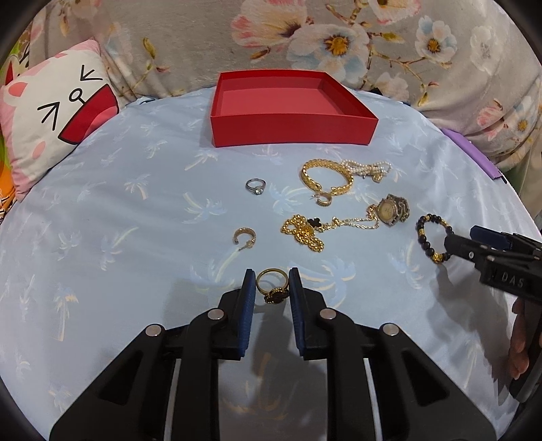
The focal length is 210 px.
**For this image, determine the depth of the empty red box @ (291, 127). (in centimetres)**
25.5

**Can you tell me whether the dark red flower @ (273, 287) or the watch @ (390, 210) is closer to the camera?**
dark red flower

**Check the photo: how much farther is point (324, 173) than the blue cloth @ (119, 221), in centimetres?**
6.4

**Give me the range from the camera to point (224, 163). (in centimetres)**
23.8

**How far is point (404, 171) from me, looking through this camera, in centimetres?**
25.7

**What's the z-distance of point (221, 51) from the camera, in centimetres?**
38.0

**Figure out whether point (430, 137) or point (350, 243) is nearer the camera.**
point (350, 243)

